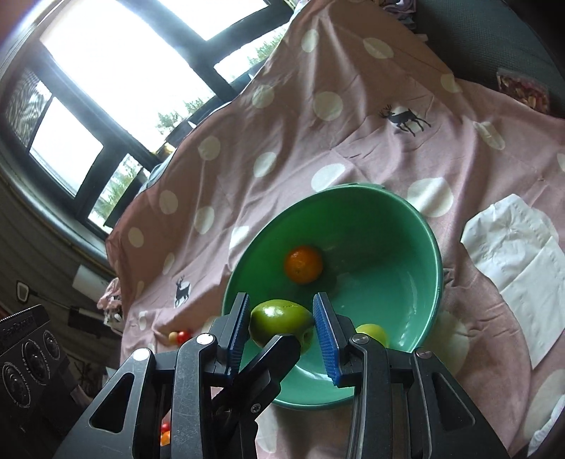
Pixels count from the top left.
> Pixel (236, 136) — depth? Use centimeters. Just the number.
50.1
> Pixel (142, 332) — depth? Use centimeters. Just the number.
46.6
> Pixel (238, 84) — depth? Use centimeters. Just the number.
96.0
> Pixel (457, 275) — depth? Use centimeters. Just the number.
15.3
> Pixel (110, 140) — depth? Use centimeters. Just the number.
82.9
> Pixel (227, 138) — depth? Use centimeters. Just the number.
50.8
> Pixel (238, 84) to pixel (236, 136), how far? Use centimeters. Just the number.
77.3
> What's the camera depth reading for pixel (208, 374)? Use centimeters. Just the number.
6.2
